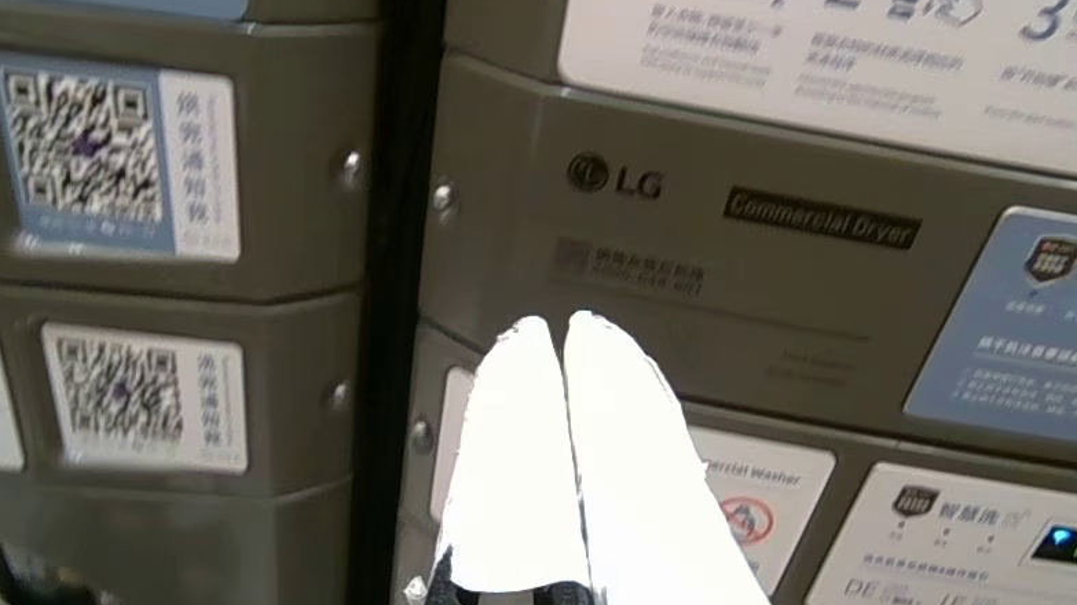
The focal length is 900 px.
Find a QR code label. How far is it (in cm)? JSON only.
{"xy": [149, 388], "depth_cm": 46.4}
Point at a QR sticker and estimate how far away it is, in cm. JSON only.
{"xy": [81, 134], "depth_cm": 38.1}
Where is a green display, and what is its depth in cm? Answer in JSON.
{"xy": [1072, 546], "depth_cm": 44.4}
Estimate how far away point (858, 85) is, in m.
0.325
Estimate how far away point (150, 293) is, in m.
0.429
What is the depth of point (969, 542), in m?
0.448
